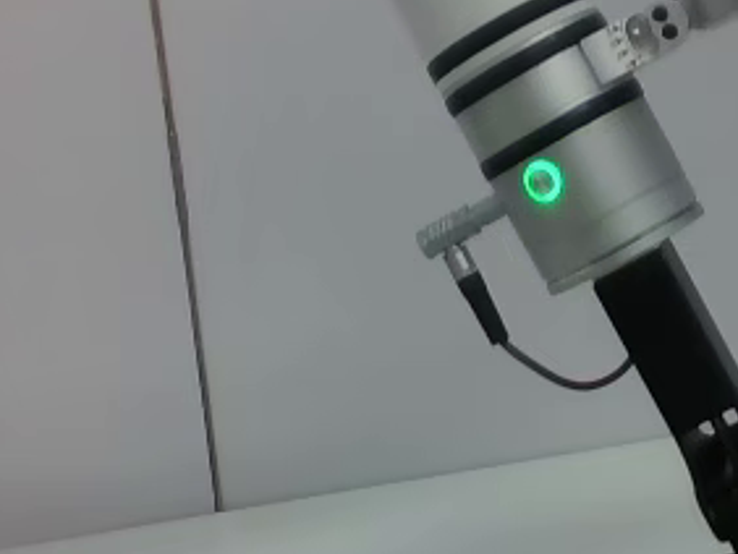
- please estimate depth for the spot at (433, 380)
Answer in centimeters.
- The camera is 89.0 centimeters from the spot at (433, 380).
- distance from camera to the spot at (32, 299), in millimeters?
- 830 millimeters, roughly.
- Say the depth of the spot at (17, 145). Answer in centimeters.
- It's roughly 81.3 centimeters from the lens.
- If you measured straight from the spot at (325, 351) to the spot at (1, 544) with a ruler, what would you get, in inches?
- Around 7.7 inches, point to point.
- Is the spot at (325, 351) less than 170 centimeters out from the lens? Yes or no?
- yes
